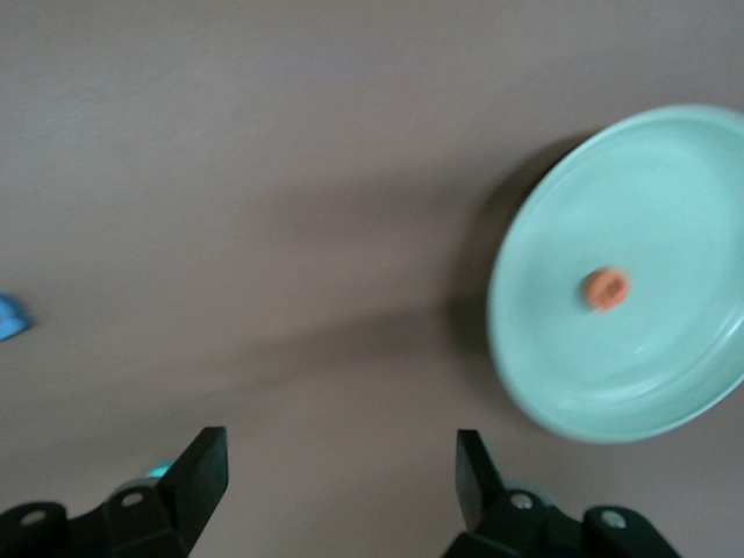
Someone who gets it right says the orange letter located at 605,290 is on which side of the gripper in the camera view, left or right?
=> Right
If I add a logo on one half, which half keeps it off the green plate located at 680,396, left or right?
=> Left
